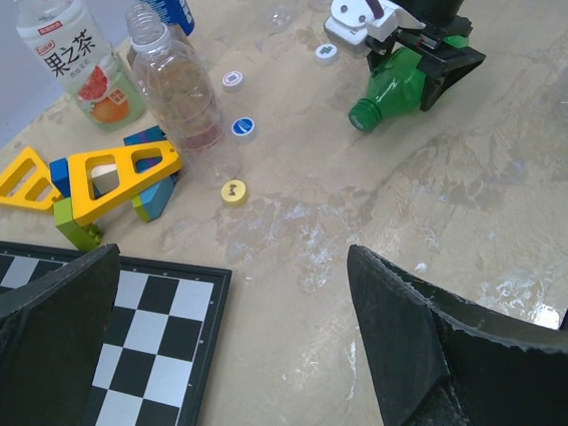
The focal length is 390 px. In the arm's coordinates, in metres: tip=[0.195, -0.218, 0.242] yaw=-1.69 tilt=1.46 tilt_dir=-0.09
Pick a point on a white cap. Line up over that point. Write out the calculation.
White cap: at (326, 54)
Going straight down, the gripper lands at: (311, 369)
Gap right in the picture ≈ 0.059 m
Gap up in the picture ≈ 0.381 m
Picture right, in the arm's axes = (cos(yaw), sin(yaw)) = (cos(-1.69), sin(-1.69)) = (-0.119, -0.993)
Picture up, in the arm's axes = (-sin(yaw), cos(yaw)) = (0.993, -0.119)
Move = gap right × picture right + gap up × picture up = 0.059 × (-0.119, -0.993) + 0.381 × (0.993, -0.119) = (0.371, -0.104) m
Target = tip + move = (0.195, -0.218) + (0.371, -0.104) = (0.566, -0.322) m
Distance to move = √(0.371² + (-0.104)²) = 0.385 m
Lined up already (within 0.02 m)? 0.385 ≥ 0.02, so no
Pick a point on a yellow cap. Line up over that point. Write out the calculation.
Yellow cap: at (234, 194)
Going straight down, the gripper lands at: (311, 369)
Gap right in the picture ≈ -0.065 m
Gap up in the picture ≈ 0.180 m
Picture right, in the arm's axes = (cos(yaw), sin(yaw)) = (cos(-1.69), sin(-1.69)) = (-0.119, -0.993)
Picture up, in the arm's axes = (-sin(yaw), cos(yaw)) = (0.993, -0.119)
Move = gap right × picture right + gap up × picture up = -0.065 × (-0.119, -0.993) + 0.180 × (0.993, -0.119) = (0.186, 0.043) m
Target = tip + move = (0.195, -0.218) + (0.186, 0.043) = (0.381, -0.175) m
Distance to move = √(0.186² + 0.043²) = 0.191 m
Lined up already (within 0.02 m)? 0.191 ≥ 0.02, so no
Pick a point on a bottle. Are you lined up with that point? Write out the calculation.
Bottle: at (57, 27)
Going straight down, the gripper lands at: (311, 369)
Gap right in the picture ≈ -0.224 m
Gap up in the picture ≈ 0.327 m
Picture right, in the arm's axes = (cos(yaw), sin(yaw)) = (cos(-1.69), sin(-1.69)) = (-0.119, -0.993)
Picture up, in the arm's axes = (-sin(yaw), cos(yaw)) = (0.993, -0.119)
Move = gap right × picture right + gap up × picture up = -0.224 × (-0.119, -0.993) + 0.327 × (0.993, -0.119) = (0.351, 0.184) m
Target = tip + move = (0.195, -0.218) + (0.351, 0.184) = (0.546, -0.034) m
Distance to move = √(0.351² + 0.184²) = 0.396 m
Lined up (within 0.02 m)? 0.396 ≥ 0.02, so no
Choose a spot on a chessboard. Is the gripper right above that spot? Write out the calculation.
Chessboard: at (154, 361)
Going straight down, the gripper lands at: (311, 369)
Gap right in the picture ≈ -0.134 m
Gap up in the picture ≈ 0.010 m
Picture right, in the arm's axes = (cos(yaw), sin(yaw)) = (cos(-1.69), sin(-1.69)) = (-0.119, -0.993)
Picture up, in the arm's axes = (-sin(yaw), cos(yaw)) = (0.993, -0.119)
Move = gap right × picture right + gap up × picture up = -0.134 × (-0.119, -0.993) + 0.010 × (0.993, -0.119) = (0.026, 0.132) m
Target = tip + move = (0.195, -0.218) + (0.026, 0.132) = (0.221, -0.086) m
Distance to move = √(0.026² + 0.132²) = 0.135 m
Lined up (within 0.02 m)? 0.135 ≥ 0.02, so no
